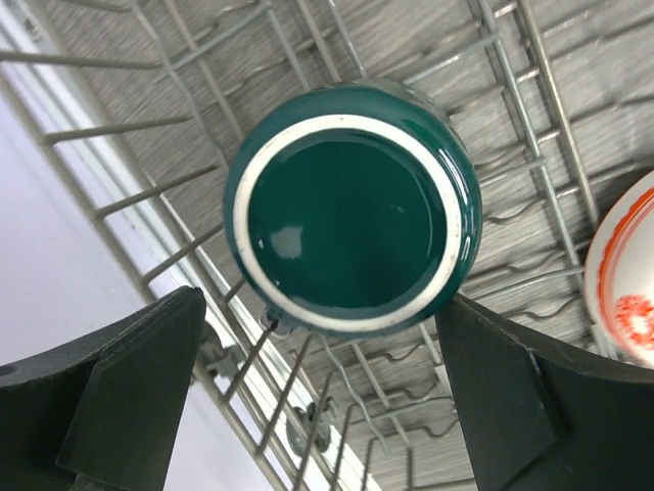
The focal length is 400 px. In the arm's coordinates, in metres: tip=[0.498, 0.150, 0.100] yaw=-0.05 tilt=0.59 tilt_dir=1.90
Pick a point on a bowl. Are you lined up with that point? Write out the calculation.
Bowl: at (618, 271)
Spot straight below the gripper: (318, 296)
Offset right in the picture ≈ 0.121 m
Offset up in the picture ≈ 0.000 m
Picture right, in the arm's axes = (cos(yaw), sin(yaw)) = (cos(-0.05), sin(-0.05)) = (0.999, -0.050)
Picture up, in the arm's axes = (-sin(yaw), cos(yaw)) = (0.050, 0.999)
Move = offset right × picture right + offset up × picture up = 0.121 × (0.999, -0.050) + 0.000 × (0.050, 0.999) = (0.121, -0.006) m
Target = tip + move = (0.498, 0.150) + (0.121, -0.006) = (0.619, 0.144) m
Distance to move = √(0.121² + (-0.006)²) = 0.121 m
Lined up (within 0.02 m)? 0.121 ≥ 0.02, so no
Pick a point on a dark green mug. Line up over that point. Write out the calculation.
Dark green mug: at (353, 198)
Spot straight below the gripper: (318, 296)
Offset right in the picture ≈ 0.015 m
Offset up in the picture ≈ 0.041 m
Picture right, in the arm's axes = (cos(yaw), sin(yaw)) = (cos(-0.05), sin(-0.05)) = (0.999, -0.050)
Picture up, in the arm's axes = (-sin(yaw), cos(yaw)) = (0.050, 0.999)
Move = offset right × picture right + offset up × picture up = 0.015 × (0.999, -0.050) + 0.041 × (0.050, 0.999) = (0.017, 0.040) m
Target = tip + move = (0.498, 0.150) + (0.017, 0.040) = (0.515, 0.190) m
Distance to move = √(0.017² + 0.040²) = 0.043 m
Lined up before moving (within 0.02 m)? 0.043 ≥ 0.02, so no
